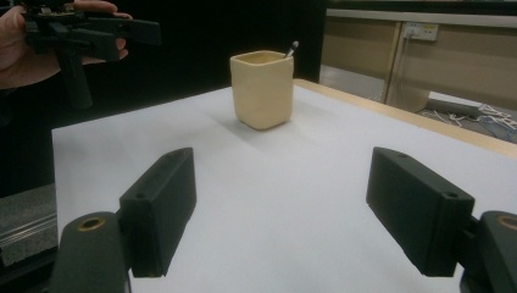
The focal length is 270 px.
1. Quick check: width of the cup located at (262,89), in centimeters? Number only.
9.5
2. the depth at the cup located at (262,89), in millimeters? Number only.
405
